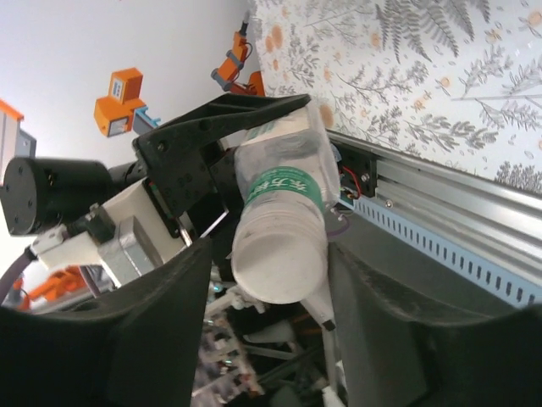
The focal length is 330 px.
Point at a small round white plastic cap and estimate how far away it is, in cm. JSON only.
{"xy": [279, 267], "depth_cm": 13.4}
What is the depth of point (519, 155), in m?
0.291
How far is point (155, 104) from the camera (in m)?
0.705
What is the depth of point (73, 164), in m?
0.269
